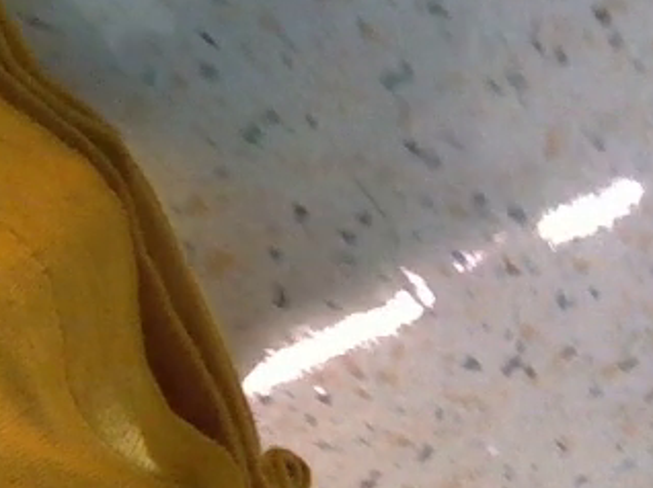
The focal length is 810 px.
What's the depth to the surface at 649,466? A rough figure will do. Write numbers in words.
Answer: Thirteen centimetres.
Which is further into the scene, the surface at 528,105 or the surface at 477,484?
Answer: The surface at 477,484.
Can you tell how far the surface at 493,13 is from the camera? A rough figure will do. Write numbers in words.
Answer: Ten centimetres.
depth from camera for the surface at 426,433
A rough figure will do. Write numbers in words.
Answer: Twelve centimetres.
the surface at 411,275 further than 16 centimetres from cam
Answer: No.
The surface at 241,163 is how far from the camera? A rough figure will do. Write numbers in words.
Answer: Ten centimetres.
